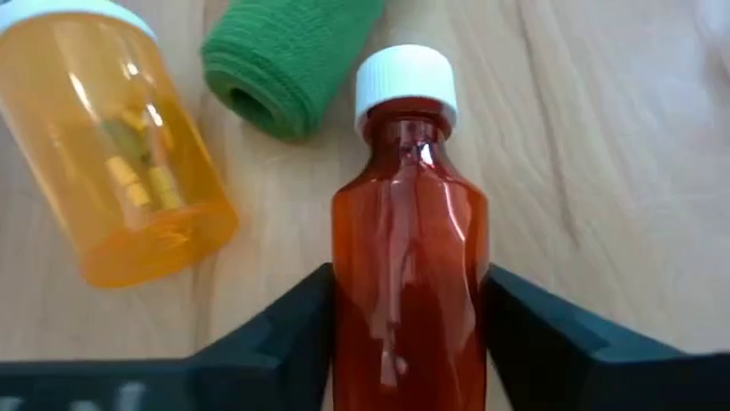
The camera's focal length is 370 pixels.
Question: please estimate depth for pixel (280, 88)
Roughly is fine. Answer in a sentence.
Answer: In camera coordinates, pixel (280, 88) has a depth of 0.11 m.

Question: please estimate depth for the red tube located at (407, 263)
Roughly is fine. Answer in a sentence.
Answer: In camera coordinates, the red tube located at (407, 263) has a depth of 0.08 m.

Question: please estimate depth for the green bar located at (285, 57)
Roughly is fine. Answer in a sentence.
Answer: In camera coordinates, the green bar located at (285, 57) has a depth of 0.11 m.

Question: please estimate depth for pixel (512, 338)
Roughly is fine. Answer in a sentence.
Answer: In camera coordinates, pixel (512, 338) has a depth of 0.08 m.

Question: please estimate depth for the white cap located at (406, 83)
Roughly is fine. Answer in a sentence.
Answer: In camera coordinates, the white cap located at (406, 83) has a depth of 0.09 m.

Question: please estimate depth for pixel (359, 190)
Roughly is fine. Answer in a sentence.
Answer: In camera coordinates, pixel (359, 190) has a depth of 0.09 m.

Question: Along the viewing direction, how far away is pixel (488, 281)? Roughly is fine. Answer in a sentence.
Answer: Along the camera's viewing axis, pixel (488, 281) is 0.09 m out.

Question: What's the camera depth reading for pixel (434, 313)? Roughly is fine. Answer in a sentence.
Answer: In camera coordinates, pixel (434, 313) has a depth of 0.08 m.

